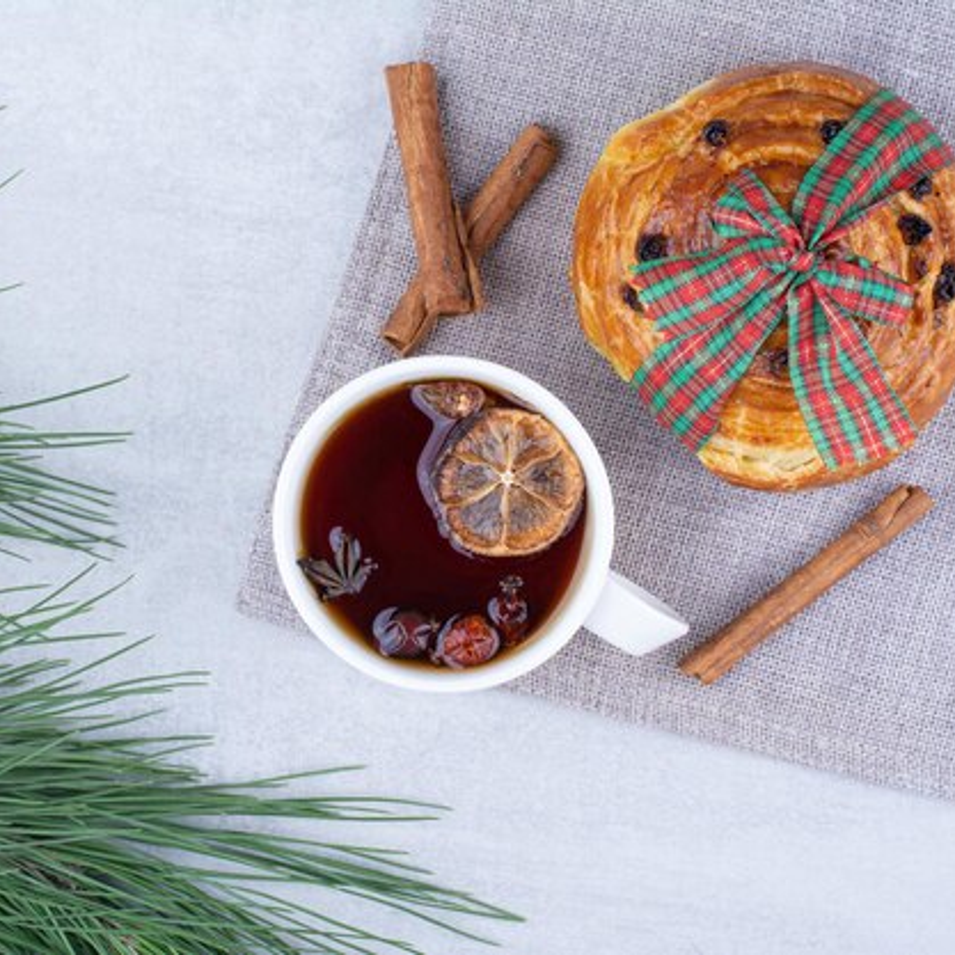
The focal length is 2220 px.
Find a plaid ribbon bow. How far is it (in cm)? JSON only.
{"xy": [793, 291], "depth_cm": 56.4}
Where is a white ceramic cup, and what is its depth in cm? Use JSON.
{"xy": [575, 603], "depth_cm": 59.1}
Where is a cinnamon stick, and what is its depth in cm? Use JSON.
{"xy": [807, 582], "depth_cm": 63.6}
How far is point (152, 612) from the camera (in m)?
0.67
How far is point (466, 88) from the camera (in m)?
0.64
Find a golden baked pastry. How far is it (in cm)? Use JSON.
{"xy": [679, 211], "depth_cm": 57.5}
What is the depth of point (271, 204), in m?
0.66
